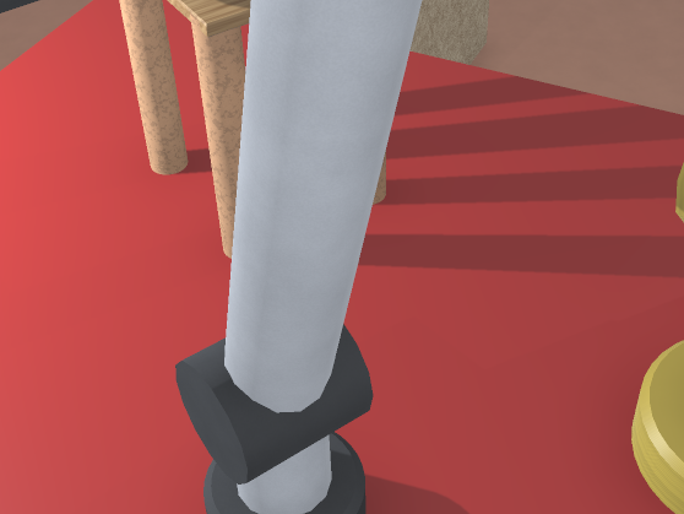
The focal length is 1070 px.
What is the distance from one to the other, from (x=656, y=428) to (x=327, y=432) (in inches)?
6.65

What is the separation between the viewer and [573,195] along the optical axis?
69.7cm

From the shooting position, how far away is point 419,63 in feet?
2.689

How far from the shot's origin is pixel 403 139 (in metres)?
0.748

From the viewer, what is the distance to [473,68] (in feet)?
2.666

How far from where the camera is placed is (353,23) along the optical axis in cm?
25.8

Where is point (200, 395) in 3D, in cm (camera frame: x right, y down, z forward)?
(-5.7, 5.6, 43.7)

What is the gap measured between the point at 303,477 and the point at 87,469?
0.459 feet

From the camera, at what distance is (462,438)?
55.5 cm

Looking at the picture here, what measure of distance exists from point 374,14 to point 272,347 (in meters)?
0.160

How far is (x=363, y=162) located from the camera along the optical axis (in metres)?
0.308

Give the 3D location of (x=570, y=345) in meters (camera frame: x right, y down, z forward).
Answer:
(0.128, 0.049, 0.600)

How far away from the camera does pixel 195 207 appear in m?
0.700

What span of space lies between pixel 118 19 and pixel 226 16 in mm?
362

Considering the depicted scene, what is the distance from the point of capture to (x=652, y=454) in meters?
0.513

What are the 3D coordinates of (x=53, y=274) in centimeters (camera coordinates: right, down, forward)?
(-17.6, 1.0, 65.7)

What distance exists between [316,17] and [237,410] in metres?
0.201
